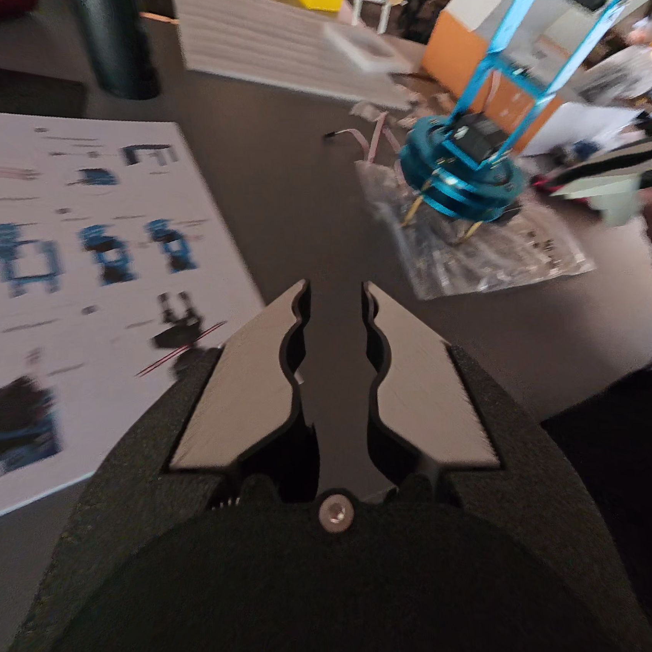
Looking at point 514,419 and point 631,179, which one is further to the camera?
point 631,179

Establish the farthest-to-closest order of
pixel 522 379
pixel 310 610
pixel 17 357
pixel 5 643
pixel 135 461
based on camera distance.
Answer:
pixel 522 379 → pixel 17 357 → pixel 5 643 → pixel 135 461 → pixel 310 610

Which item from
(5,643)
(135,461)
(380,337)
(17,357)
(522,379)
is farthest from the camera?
(522,379)

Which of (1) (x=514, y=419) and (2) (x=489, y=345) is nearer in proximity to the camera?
(1) (x=514, y=419)

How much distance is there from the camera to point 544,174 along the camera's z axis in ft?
1.579

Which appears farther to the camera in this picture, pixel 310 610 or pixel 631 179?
pixel 631 179

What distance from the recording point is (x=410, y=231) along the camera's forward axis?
31.7 centimetres

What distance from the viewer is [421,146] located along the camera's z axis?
261 millimetres

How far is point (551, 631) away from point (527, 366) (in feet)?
0.914

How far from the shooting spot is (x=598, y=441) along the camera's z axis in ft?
0.750

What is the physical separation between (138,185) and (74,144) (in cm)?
6.1

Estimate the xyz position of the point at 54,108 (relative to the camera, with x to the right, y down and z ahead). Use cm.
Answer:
(-23.0, -18.6, 26.8)

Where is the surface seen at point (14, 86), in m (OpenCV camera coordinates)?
(-0.264, -0.204, 0.268)

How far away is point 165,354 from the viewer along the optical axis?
7.73 inches

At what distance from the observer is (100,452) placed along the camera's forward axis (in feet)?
0.543

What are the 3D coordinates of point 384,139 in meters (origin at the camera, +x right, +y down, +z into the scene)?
(0.079, -0.249, 0.397)

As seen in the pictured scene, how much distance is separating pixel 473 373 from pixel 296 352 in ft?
0.183

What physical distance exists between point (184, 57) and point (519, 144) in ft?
1.638

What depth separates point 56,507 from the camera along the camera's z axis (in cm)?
15.3

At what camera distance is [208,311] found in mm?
218

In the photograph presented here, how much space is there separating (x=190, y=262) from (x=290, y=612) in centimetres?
22.9

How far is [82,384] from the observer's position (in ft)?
0.581

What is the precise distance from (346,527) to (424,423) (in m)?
0.029
